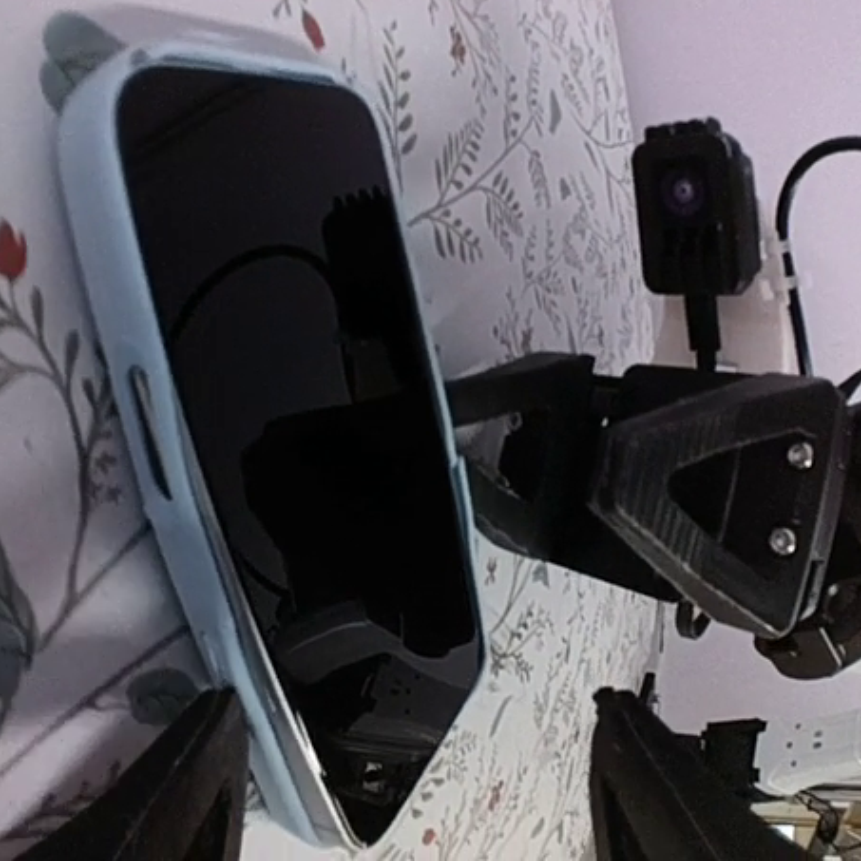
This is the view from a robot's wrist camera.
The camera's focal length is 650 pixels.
Going by the hand-eye camera, the hand must shift toward the phone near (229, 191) up.
To be level with the phone, the gripper must still advance 3 cm.
With respect to the fingers, the phone is located on the left.
